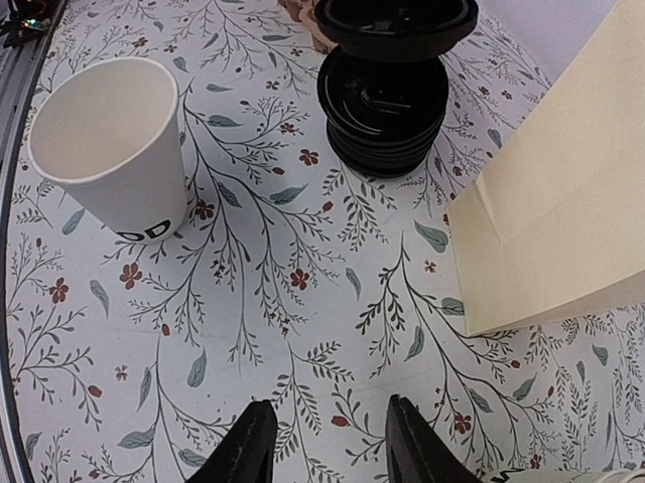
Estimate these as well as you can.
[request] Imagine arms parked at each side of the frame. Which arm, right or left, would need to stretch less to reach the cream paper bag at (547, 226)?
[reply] right
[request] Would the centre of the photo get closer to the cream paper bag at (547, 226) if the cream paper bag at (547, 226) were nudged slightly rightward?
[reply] no
